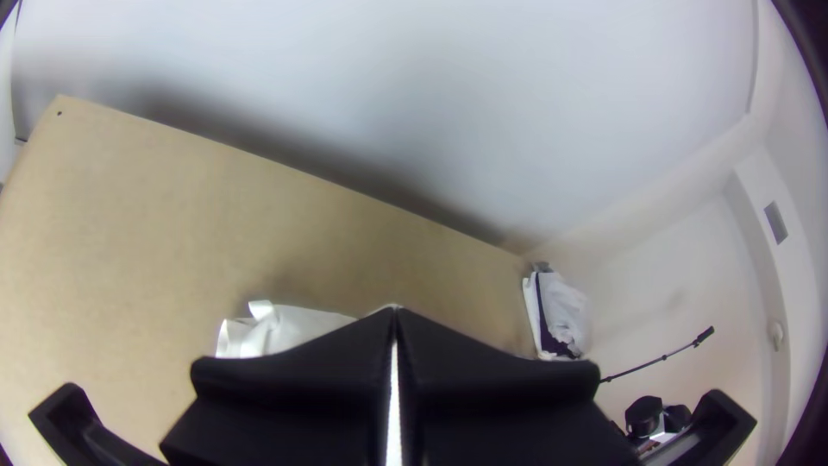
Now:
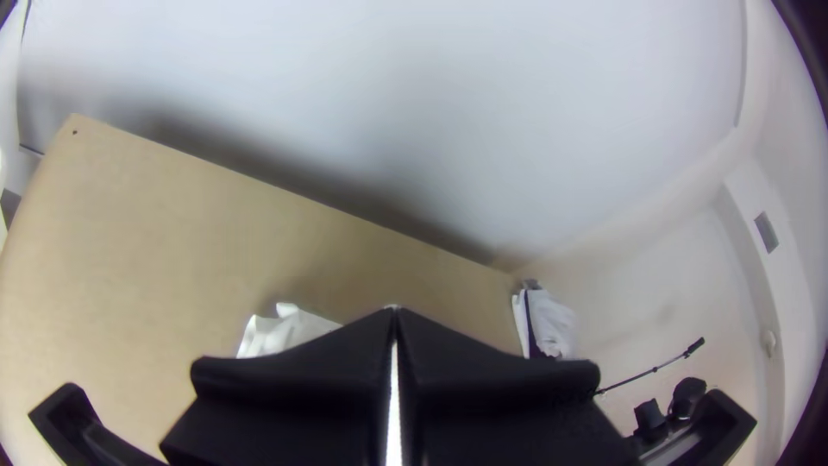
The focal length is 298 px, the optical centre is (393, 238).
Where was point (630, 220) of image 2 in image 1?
[642, 204]
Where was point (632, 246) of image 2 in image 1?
[643, 231]
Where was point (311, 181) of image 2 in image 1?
[313, 160]
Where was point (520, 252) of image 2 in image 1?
[530, 234]
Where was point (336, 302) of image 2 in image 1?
[334, 287]
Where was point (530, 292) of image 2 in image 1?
[541, 276]
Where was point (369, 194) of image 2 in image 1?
[374, 173]
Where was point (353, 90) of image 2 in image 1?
[354, 63]
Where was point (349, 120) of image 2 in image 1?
[351, 95]
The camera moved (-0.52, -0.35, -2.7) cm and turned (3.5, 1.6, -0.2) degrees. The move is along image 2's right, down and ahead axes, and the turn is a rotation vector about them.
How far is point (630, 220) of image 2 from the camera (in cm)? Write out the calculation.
Match in image 1: (642, 204)
Lens distortion: too large to triangulate
Estimated depth ≈ 100.6 cm
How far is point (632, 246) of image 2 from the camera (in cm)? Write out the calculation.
Match in image 1: (643, 231)
Lens distortion: too large to triangulate
Estimated depth ≈ 126.9 cm
